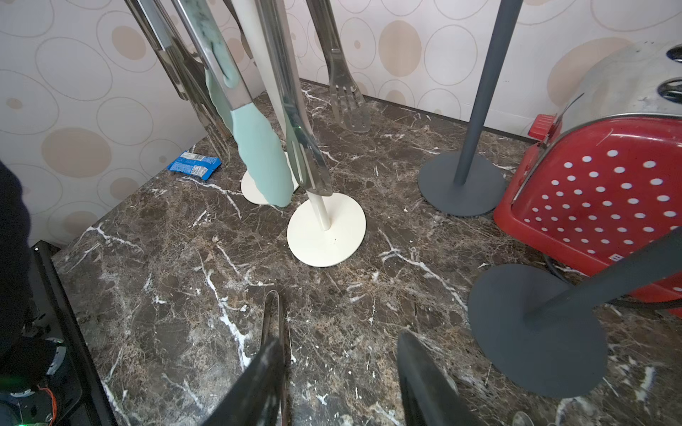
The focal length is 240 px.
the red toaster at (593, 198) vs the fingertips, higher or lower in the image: higher
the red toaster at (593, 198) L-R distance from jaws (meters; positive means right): +0.26
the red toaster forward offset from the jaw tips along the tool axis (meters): 0.16
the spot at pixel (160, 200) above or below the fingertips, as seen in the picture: above
